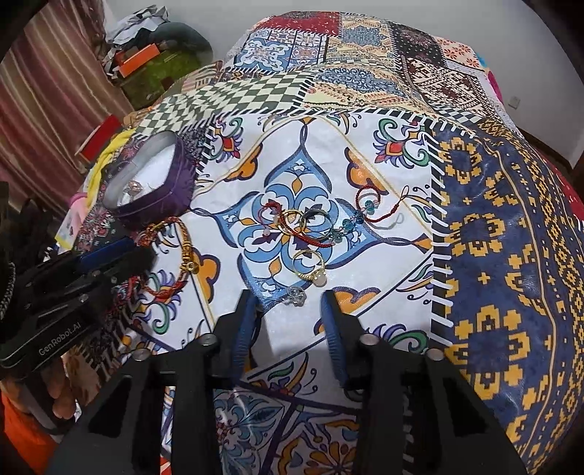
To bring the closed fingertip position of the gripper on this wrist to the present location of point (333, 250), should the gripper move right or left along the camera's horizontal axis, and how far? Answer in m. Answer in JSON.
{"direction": "right", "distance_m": 0.029}

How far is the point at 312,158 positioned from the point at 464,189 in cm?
11.5

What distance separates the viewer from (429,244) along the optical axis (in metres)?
0.119

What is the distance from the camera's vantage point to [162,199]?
15.4cm

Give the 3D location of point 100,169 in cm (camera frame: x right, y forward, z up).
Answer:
(-41.2, 36.1, 16.1)

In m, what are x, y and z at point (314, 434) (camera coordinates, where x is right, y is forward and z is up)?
(0.014, 0.078, -0.091)

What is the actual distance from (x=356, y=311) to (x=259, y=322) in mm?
55

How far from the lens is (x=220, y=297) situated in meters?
0.131

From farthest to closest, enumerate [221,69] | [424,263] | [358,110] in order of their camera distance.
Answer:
[221,69], [358,110], [424,263]

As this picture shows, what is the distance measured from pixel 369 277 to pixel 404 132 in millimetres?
115

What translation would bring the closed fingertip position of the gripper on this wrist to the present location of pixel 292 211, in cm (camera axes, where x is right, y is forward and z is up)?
(0.4, 2.4, 5.7)

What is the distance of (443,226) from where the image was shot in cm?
11.9

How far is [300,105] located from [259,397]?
22.1 cm

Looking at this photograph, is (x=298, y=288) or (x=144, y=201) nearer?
(x=298, y=288)

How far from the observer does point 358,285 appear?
0.123m

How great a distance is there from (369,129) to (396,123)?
0.025 m

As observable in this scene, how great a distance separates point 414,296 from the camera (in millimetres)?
103

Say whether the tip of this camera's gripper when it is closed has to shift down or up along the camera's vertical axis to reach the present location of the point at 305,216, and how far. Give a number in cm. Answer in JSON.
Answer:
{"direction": "up", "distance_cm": 5.4}

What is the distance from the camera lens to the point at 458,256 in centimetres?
9.6

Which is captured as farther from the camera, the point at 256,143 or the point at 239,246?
the point at 256,143

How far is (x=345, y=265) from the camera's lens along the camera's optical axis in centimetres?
13.1

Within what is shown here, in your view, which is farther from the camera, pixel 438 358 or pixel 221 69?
pixel 221 69

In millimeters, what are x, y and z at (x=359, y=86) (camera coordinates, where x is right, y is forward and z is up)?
(83, 196, 171)

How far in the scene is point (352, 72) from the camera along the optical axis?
0.238 metres

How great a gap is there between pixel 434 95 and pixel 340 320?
453 millimetres

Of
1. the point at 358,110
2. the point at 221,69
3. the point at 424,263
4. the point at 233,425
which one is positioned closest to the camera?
the point at 233,425

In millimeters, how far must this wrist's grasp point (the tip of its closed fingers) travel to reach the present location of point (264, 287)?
16
